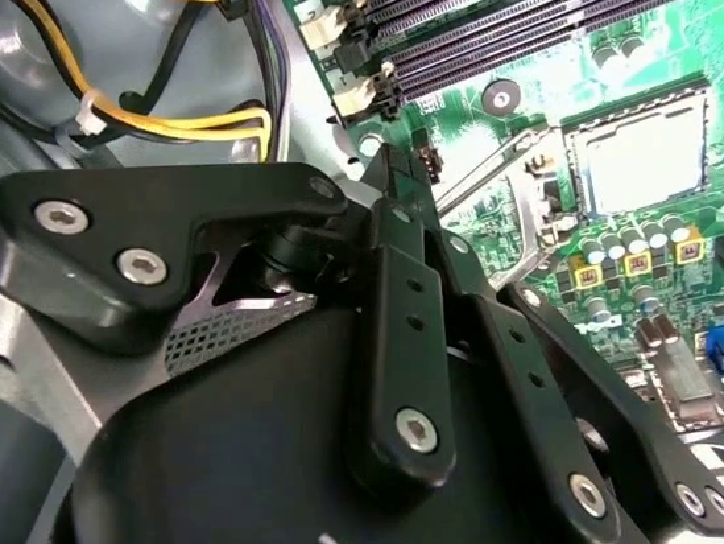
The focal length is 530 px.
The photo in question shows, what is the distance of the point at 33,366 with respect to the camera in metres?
0.072

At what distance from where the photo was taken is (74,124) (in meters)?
0.179

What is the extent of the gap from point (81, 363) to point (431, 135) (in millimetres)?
133

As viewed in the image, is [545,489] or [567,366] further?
[567,366]

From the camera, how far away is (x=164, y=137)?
119mm

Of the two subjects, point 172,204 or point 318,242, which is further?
point 318,242

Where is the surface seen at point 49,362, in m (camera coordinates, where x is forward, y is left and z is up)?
(0.069, 0.042, -0.012)

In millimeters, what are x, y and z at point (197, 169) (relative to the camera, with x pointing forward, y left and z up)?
(99, 31, 19)

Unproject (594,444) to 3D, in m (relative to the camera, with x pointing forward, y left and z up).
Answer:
(0.105, -0.047, -0.035)

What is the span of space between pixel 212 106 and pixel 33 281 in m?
0.125

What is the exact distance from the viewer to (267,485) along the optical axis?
59 millimetres

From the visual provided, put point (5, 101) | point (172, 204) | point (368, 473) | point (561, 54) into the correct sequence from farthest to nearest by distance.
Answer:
point (5, 101), point (561, 54), point (172, 204), point (368, 473)

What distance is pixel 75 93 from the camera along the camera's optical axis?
120 millimetres

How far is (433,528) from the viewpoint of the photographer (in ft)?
0.212

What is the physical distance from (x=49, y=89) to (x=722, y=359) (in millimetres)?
288

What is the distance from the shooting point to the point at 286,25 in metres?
0.151

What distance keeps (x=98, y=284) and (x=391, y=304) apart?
0.045m

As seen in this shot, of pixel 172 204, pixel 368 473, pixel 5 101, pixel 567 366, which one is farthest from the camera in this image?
pixel 5 101

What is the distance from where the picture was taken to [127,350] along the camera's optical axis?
0.239 feet

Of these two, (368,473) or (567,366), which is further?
(567,366)

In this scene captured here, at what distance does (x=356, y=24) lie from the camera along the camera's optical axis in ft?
0.444

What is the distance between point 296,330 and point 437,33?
10.7 cm

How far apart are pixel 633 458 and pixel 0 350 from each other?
108 mm
